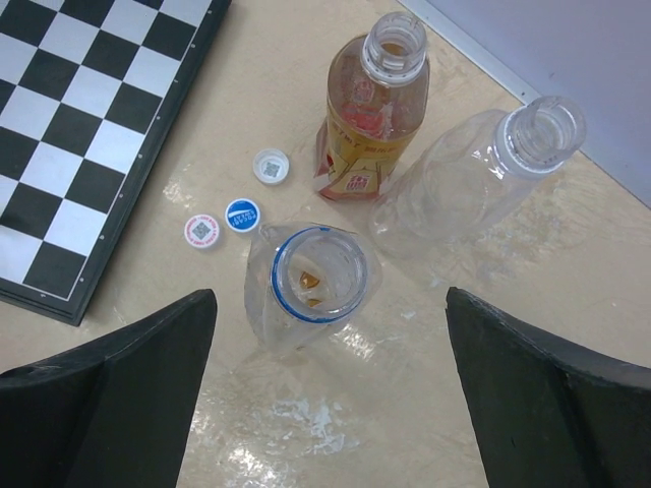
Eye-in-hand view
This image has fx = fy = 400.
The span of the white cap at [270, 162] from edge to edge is 3 centimeters.
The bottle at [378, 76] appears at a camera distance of 20 centimeters.
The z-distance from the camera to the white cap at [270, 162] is 34 centimeters.
